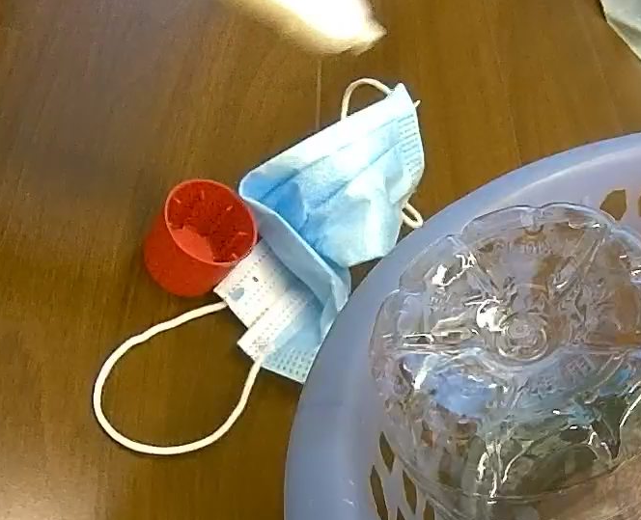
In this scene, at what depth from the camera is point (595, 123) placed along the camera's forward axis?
17.51 inches

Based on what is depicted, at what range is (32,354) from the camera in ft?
0.789

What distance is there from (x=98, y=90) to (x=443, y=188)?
15.7cm

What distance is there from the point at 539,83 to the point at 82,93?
269 millimetres

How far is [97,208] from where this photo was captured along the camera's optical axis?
280mm

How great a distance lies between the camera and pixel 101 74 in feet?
1.014

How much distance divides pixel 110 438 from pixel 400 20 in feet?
0.865

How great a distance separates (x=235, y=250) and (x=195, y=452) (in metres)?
0.078

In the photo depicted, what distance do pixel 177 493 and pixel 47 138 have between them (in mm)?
151

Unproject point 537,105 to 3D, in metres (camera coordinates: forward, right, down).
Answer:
(0.410, 0.124, -0.094)

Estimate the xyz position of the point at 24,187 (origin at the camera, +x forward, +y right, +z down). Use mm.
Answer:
(268, -115, -32)

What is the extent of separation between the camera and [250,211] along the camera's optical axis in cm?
28.0

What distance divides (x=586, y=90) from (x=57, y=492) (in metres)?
0.410

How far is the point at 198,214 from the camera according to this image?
0.284 m

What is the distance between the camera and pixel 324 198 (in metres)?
0.287

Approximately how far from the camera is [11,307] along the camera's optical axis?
0.802 feet

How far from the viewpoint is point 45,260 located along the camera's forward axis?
0.260 metres

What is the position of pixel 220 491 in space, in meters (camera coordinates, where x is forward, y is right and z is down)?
(0.248, -0.036, 0.081)
